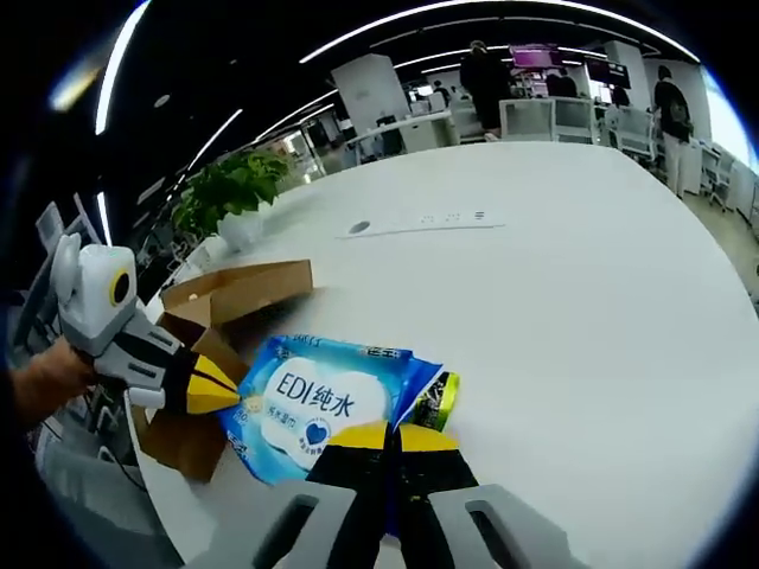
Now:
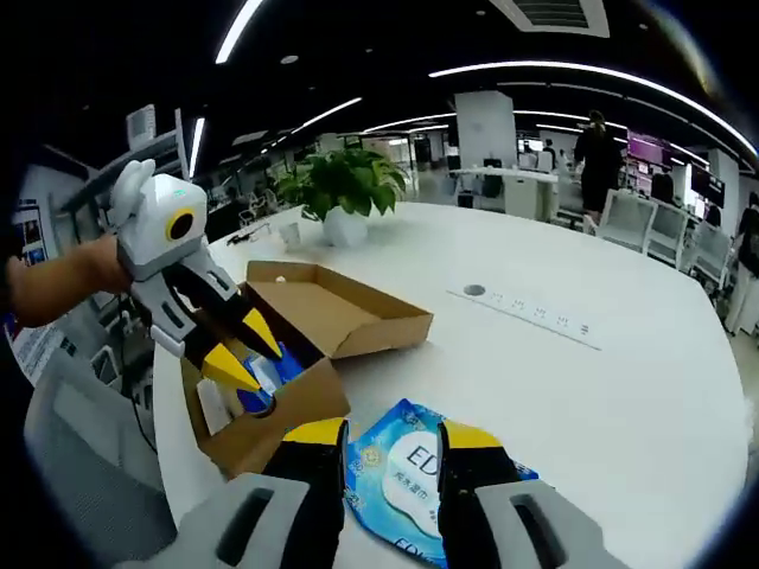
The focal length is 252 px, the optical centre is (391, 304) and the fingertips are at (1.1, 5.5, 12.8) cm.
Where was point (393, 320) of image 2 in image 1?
[257, 275]
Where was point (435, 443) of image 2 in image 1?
[302, 365]
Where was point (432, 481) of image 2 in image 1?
[298, 405]
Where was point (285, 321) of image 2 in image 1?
[187, 321]
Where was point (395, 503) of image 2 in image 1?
[272, 441]
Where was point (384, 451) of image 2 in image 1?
[261, 392]
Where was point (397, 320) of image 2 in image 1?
[263, 275]
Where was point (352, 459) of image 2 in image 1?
[237, 410]
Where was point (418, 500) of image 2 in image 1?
[288, 431]
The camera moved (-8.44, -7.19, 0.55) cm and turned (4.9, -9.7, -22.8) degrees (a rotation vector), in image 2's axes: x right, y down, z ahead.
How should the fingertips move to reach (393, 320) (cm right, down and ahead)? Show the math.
In image 1: (257, 275)
Lens distortion: too large to triangulate
Depth by eye ~ 25.6 cm
Right of the camera = (x - centre x) * depth / focal length = (393 - 391) * 25.6 / 252 = 0.2 cm
Down from the camera = (y - centre y) * depth / focal length = (320 - 304) * 25.6 / 252 = 1.6 cm
Offset = (right, down, depth) - fingertips = (0.2, 1.6, 25.6) - (1.1, 5.5, 12.8) = (-0.9, -3.9, 12.8) cm
Would the fingertips close on that exact spot? no
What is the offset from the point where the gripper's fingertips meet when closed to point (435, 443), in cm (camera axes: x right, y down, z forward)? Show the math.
In image 1: (302, 365)
Lens distortion: too large to triangulate
Depth by eye ~ 19.0 cm
Right of the camera ~ 3.8 cm
Down from the camera ~ 12.0 cm
Offset = (right, down, depth) - fingertips = (3.8, 12.0, 19.0) - (1.1, 5.5, 12.8) = (2.7, 6.5, 6.2) cm
Would the fingertips close on that exact spot? no
